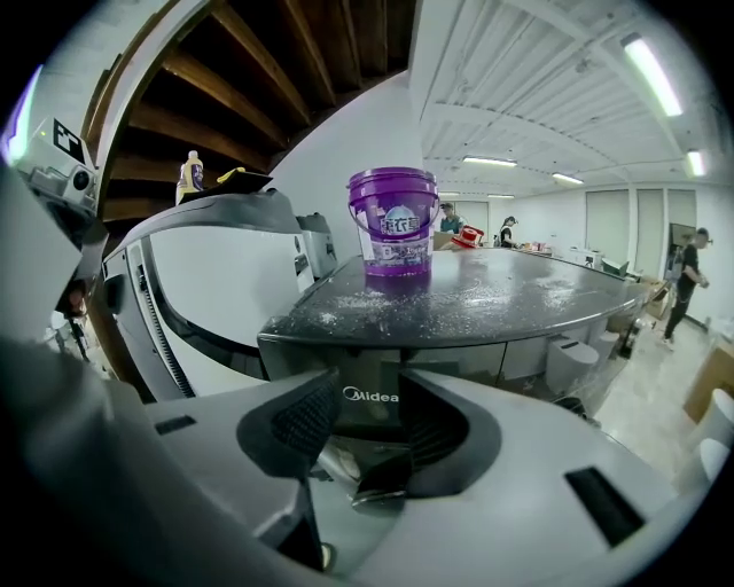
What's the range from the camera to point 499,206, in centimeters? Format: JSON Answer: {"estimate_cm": 487.0}
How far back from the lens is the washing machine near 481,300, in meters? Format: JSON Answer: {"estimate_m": 0.166}
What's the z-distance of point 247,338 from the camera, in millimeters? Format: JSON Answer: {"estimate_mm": 334}
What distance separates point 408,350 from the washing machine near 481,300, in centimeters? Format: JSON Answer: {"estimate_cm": 10.7}
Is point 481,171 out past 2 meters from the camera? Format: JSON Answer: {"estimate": true}
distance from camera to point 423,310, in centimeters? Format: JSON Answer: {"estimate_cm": 16.4}
